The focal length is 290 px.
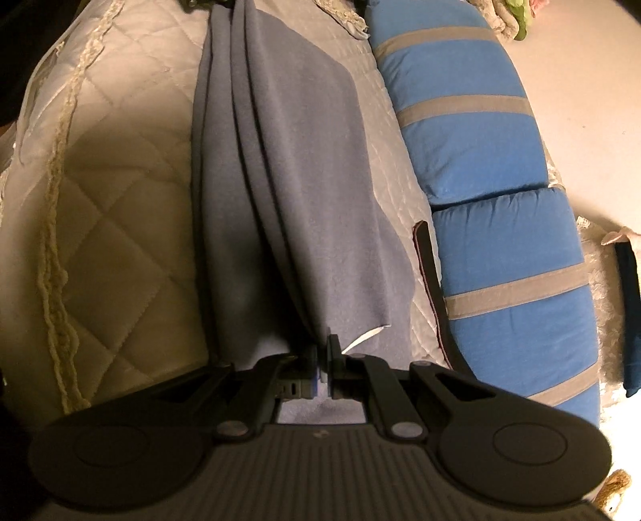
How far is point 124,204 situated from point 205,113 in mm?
69

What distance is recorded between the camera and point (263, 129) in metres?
0.141

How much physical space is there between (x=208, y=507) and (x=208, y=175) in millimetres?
137

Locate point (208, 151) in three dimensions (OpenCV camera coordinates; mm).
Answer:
(-57, -60, 136)

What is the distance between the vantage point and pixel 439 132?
50.2 centimetres

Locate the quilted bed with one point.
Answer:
[120, 224]

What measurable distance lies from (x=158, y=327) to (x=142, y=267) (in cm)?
2.6

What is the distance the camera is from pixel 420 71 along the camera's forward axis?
19.70 inches

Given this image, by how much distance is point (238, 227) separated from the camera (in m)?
0.138

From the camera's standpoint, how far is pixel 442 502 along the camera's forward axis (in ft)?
0.111

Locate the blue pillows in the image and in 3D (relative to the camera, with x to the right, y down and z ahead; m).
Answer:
(481, 168), at (0.313, -0.194, 0.487)

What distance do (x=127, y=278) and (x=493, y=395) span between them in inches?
5.32

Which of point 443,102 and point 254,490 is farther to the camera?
point 443,102

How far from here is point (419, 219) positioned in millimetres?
463

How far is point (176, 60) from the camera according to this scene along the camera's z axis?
13.4 centimetres

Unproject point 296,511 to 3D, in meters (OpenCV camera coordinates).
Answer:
(-0.003, 0.037, 0.034)

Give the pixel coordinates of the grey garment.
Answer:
[305,168]

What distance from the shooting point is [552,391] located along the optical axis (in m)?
0.395

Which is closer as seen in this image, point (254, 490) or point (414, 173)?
point (254, 490)

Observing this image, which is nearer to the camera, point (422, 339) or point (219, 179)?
point (219, 179)
